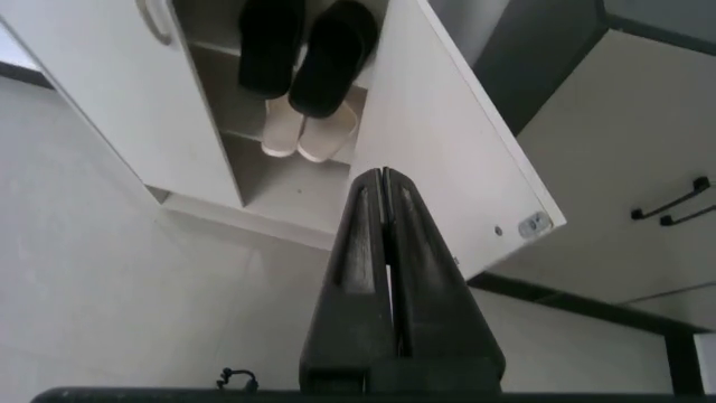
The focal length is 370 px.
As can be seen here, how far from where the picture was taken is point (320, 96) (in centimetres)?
56.3

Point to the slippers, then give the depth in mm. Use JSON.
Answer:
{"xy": [328, 65], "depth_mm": 562}

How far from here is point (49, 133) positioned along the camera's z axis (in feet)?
3.646

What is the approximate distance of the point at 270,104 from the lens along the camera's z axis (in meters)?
0.792

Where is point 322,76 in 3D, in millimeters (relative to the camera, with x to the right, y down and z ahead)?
(-51, -190, 563)

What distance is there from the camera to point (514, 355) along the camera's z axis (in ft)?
3.271

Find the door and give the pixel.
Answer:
(448,157)

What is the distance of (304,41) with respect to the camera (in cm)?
59.8

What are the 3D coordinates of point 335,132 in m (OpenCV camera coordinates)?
(-0.045, -0.145, 0.787)

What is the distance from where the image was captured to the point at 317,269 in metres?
1.039

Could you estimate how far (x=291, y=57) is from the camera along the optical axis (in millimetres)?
572

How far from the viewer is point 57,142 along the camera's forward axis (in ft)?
3.644
